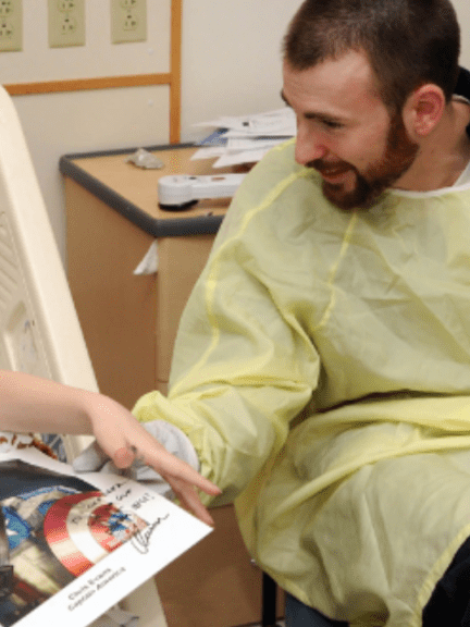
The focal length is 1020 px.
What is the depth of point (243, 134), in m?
1.90
